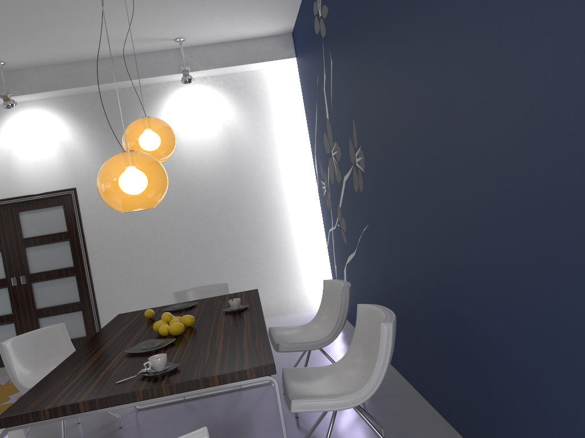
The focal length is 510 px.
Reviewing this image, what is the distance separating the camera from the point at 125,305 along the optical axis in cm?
641

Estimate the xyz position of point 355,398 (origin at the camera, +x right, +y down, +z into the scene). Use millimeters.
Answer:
(298, 849, 2395)

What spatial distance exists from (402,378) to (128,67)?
470 centimetres

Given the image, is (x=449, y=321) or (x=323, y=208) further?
(x=323, y=208)

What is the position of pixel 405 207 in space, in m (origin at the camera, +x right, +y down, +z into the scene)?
(0.69, -0.07, 3.11)

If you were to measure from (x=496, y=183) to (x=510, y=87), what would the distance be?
15.1 inches

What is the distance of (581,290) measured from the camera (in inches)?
61.9

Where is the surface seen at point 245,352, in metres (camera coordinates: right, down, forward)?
(-0.22, 0.62, 2.36)

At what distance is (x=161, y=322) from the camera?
303 centimetres

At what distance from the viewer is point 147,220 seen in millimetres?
6427

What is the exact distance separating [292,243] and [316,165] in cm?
111

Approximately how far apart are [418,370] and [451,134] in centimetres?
180

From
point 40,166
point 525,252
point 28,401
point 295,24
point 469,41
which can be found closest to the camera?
point 525,252

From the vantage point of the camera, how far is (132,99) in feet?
20.9

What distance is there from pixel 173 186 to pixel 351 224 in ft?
8.93

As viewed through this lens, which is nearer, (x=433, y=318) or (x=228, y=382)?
(x=228, y=382)

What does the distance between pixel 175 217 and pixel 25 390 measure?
3.27 m

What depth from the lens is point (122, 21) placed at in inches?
200

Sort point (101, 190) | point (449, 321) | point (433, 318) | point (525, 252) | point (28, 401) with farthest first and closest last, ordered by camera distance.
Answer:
point (433, 318) → point (449, 321) → point (101, 190) → point (28, 401) → point (525, 252)

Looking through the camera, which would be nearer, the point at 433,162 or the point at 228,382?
the point at 228,382

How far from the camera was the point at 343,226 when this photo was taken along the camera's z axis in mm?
5106

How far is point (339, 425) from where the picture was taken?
3187 millimetres

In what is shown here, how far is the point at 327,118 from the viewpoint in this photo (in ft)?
16.4
